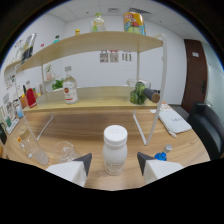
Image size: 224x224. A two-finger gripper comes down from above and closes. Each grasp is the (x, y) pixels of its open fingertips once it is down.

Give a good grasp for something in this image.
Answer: [[158, 149], [169, 158]]

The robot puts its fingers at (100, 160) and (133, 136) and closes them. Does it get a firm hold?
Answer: Yes

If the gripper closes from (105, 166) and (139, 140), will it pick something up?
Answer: No

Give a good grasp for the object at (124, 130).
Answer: [[98, 145], [132, 146]]

